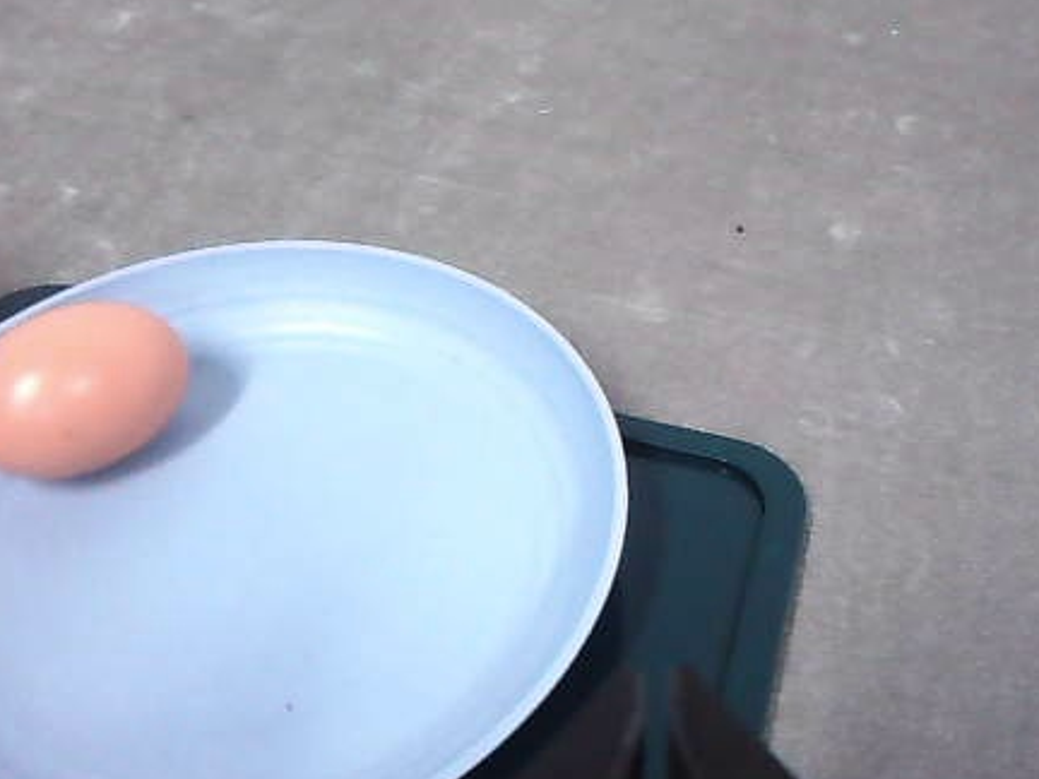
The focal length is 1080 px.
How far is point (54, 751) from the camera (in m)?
0.255
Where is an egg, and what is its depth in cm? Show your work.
Pixel: (73, 383)
Edge pixels: (37, 316), (111, 464)
Size in the image = sqrt((111 - 37)^2 + (464 - 316)^2) = 165 px
Real size ≈ 4.3 cm
Depth = focal length * real size / size in the image = 1080 * 4.3 / 165 = 28.1 cm
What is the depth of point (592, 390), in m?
0.299
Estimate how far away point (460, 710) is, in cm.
26.2
